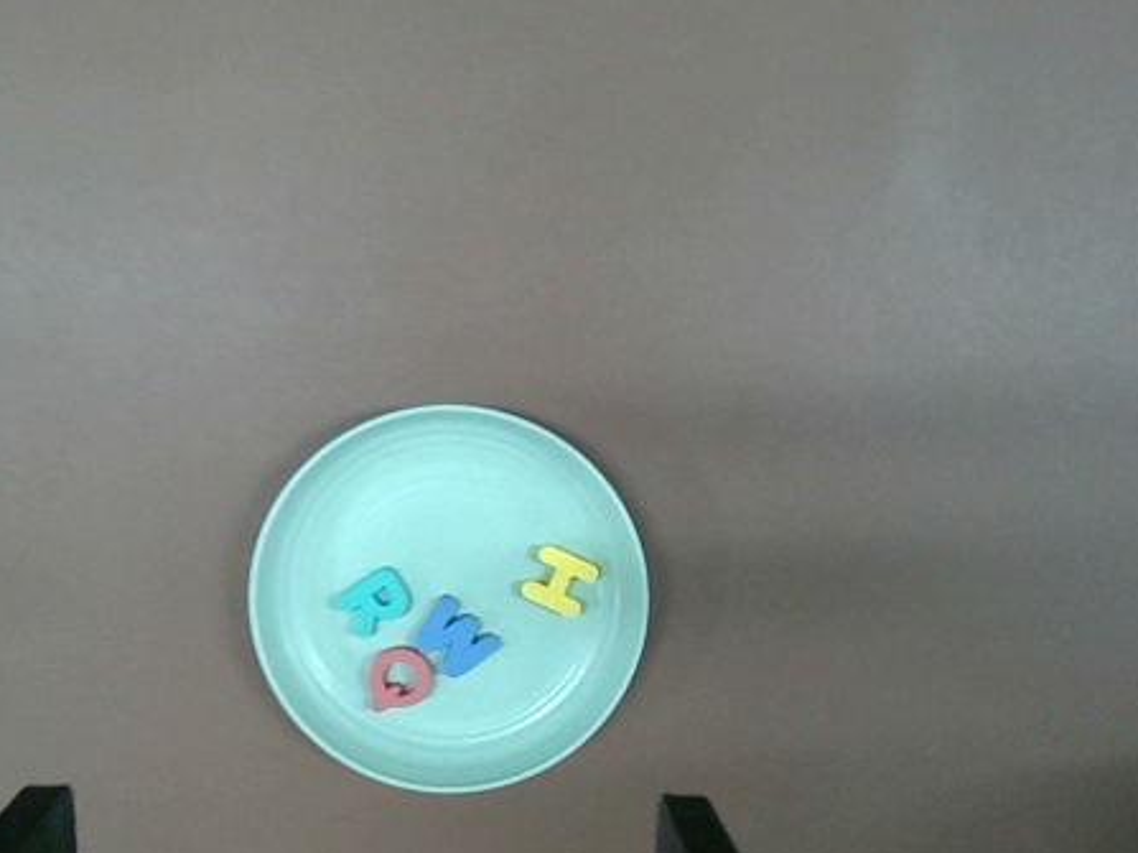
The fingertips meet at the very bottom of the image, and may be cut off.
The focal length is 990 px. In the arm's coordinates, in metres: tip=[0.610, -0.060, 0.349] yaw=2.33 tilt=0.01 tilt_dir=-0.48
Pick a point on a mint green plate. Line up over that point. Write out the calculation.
Mint green plate: pixel (449, 497)
Where the gripper would land: (419, 530)
Gap right in the picture ≈ 0.016 m
Gap up in the picture ≈ 0.017 m
Picture right, in the arm's axes = (cos(yaw), sin(yaw)) = (cos(2.33), sin(2.33)) = (-0.688, 0.725)
Picture up, in the arm's axes = (-sin(yaw), cos(yaw)) = (-0.725, -0.688)
Move = gap right · picture right + gap up · picture up = 0.016 · (-0.688, 0.725) + 0.017 · (-0.725, -0.688) = (-0.023, 0.000) m
New position = tip + move = (0.610, -0.060) + (-0.023, 0.000) = (0.587, -0.060) m
Length of the move = √((-0.023)² + 0.000²) = 0.023 m
Lined up already (within 0.02 m)? 0.023 ≥ 0.02, so no
